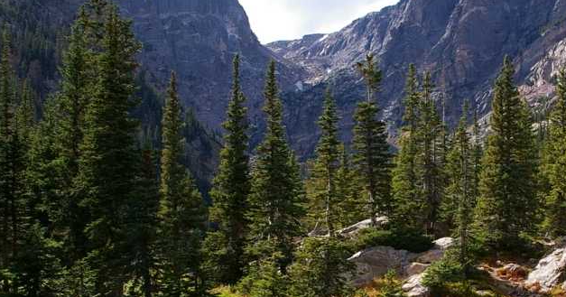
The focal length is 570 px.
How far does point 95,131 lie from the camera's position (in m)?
34.7

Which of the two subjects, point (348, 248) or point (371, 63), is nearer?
point (348, 248)

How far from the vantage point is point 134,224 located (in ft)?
97.1

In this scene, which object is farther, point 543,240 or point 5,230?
point 543,240

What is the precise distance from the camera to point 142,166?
1401 inches

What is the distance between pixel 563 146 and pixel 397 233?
18.8 meters

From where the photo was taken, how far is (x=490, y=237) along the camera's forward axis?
159 ft

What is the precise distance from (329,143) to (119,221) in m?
24.9

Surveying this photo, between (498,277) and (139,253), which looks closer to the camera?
(139,253)

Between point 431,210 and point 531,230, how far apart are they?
1036 cm

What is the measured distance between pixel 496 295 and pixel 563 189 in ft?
48.1

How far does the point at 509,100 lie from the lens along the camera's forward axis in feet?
174

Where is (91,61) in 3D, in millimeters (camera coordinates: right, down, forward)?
(-13009, -5933, 43081)

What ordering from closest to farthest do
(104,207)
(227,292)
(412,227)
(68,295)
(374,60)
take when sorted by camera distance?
(68,295), (104,207), (227,292), (412,227), (374,60)

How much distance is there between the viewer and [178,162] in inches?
2118

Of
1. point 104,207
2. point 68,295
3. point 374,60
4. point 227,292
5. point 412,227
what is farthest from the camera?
point 374,60

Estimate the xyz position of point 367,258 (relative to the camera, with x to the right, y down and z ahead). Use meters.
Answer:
(7.26, 9.39, 47.48)

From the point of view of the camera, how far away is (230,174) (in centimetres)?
4945

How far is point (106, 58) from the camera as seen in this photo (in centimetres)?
3735

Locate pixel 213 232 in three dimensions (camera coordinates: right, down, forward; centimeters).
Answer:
(-517, 653, 4502)

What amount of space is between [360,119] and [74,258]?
1153 inches

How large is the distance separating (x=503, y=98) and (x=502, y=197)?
10.4 m

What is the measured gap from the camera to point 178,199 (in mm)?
42959
